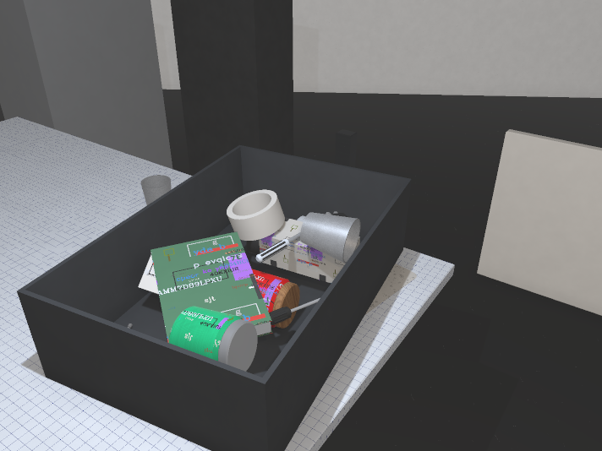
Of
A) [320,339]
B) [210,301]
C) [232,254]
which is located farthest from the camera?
[232,254]

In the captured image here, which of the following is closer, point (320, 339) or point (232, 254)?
point (320, 339)

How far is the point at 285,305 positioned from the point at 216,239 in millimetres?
168

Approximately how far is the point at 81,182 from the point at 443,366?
4.152ft

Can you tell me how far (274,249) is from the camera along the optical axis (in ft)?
3.086

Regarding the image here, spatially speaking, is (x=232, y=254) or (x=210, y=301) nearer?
(x=210, y=301)

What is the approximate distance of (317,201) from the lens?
1207mm

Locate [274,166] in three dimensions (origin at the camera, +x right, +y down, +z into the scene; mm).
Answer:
(-59, -130, 1215)

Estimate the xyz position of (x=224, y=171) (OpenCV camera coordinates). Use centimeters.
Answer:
(-16.7, -11.7, 119.3)

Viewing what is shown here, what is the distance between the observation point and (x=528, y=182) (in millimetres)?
1987

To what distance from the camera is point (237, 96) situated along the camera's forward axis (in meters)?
2.239

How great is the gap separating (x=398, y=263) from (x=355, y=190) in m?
0.177

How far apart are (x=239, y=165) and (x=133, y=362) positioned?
615 millimetres

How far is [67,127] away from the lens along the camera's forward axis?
6.438 feet

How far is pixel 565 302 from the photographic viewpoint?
210.3 centimetres

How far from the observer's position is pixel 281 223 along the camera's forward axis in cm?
100.9

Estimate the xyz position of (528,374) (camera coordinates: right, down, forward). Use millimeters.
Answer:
(751, 492, 1789)

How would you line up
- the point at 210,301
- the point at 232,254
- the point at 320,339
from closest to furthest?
the point at 320,339, the point at 210,301, the point at 232,254

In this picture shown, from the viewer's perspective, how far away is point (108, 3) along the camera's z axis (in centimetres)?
195.6

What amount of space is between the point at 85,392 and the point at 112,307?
169mm

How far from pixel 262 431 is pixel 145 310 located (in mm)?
415

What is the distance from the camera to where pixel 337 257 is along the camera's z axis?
91.0 cm
